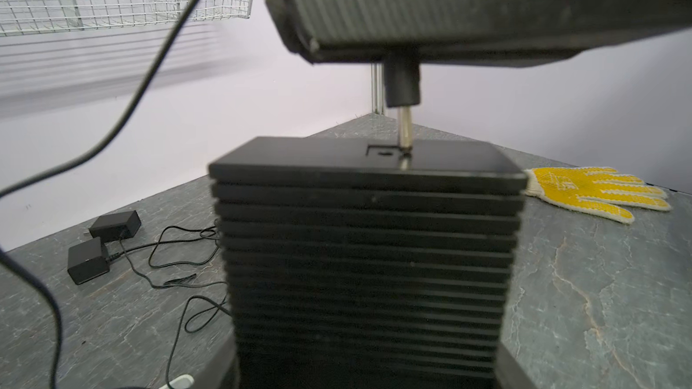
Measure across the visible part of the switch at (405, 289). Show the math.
Actual size ≈ 6.0 cm
Opposite edges: (227, 289), (508, 289)
Size in pixels = 508 - 227 = 281 px
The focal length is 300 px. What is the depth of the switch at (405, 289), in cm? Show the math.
Depth = focal length · actual size / size in pixels = 300 · 6.0 / 281 = 6.4 cm
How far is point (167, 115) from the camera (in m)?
0.553
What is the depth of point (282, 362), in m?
0.070
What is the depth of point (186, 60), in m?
0.556
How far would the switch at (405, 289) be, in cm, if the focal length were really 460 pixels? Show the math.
Depth = focal length · actual size / size in pixels = 460 · 6.0 / 281 = 9.8 cm
